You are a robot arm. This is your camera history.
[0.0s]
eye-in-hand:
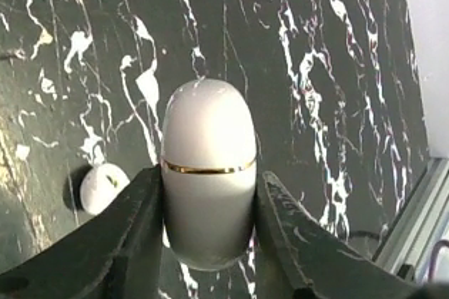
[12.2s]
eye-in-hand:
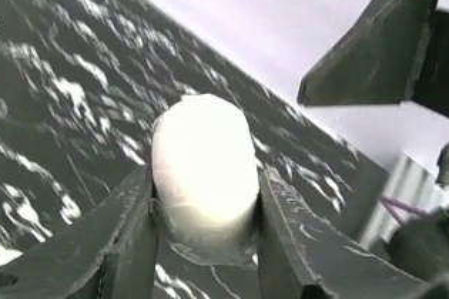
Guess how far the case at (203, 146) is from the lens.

0.120 meters

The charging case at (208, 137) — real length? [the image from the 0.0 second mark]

0.046 meters

